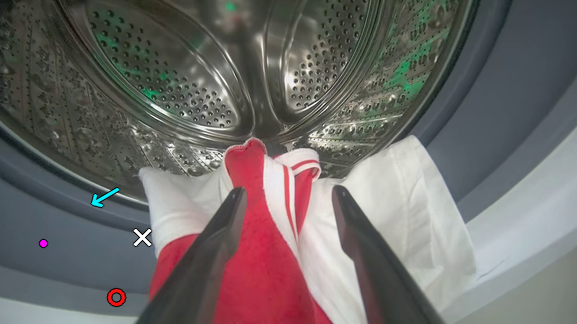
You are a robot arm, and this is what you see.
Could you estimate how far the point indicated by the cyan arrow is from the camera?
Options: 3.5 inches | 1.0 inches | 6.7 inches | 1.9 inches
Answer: 6.7 inches
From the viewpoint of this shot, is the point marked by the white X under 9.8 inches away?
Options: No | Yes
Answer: Yes
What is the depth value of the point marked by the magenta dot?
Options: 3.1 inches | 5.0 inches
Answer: 5.0 inches
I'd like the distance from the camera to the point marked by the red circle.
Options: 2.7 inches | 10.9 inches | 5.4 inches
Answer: 5.4 inches
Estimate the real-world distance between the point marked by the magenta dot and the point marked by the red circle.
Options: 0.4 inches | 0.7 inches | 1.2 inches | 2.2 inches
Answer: 2.2 inches
